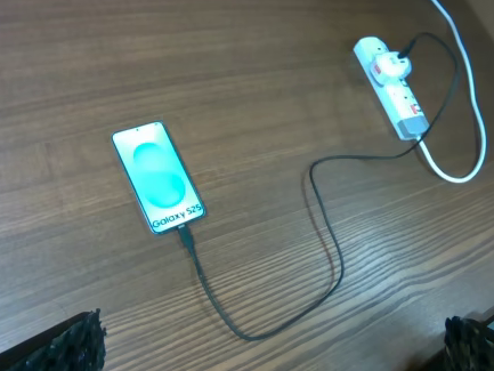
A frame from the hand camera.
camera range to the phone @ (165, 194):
46.5 centimeters
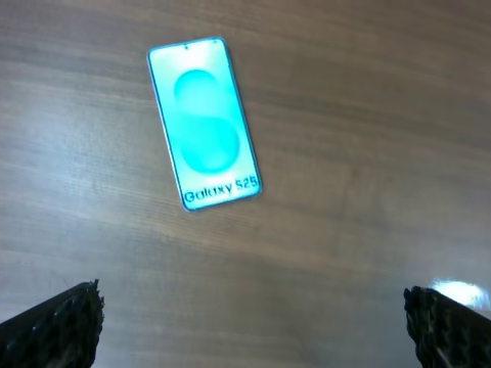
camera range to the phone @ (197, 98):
29.0 centimeters
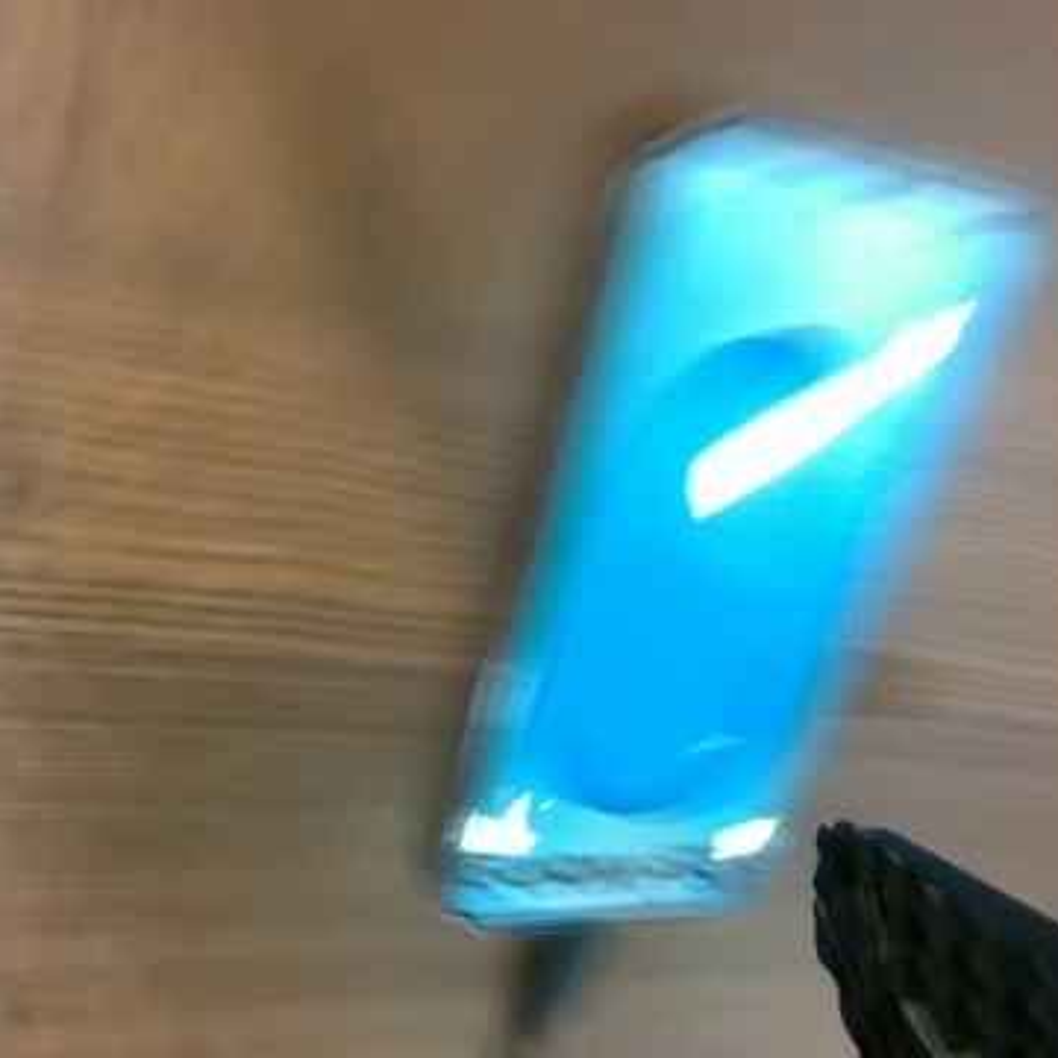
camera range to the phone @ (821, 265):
15.3 centimeters
